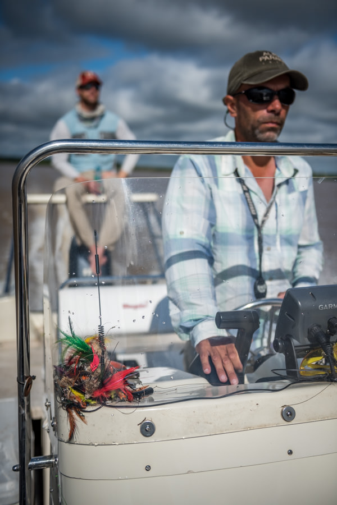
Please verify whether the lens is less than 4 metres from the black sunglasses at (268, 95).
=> yep
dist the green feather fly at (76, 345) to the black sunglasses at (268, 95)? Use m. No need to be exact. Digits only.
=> 1.08
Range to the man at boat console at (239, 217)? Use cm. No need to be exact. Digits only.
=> 185
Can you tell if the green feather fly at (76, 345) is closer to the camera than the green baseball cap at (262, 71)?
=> yep
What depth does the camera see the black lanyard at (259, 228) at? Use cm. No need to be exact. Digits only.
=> 186
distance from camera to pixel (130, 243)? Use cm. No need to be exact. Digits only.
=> 168
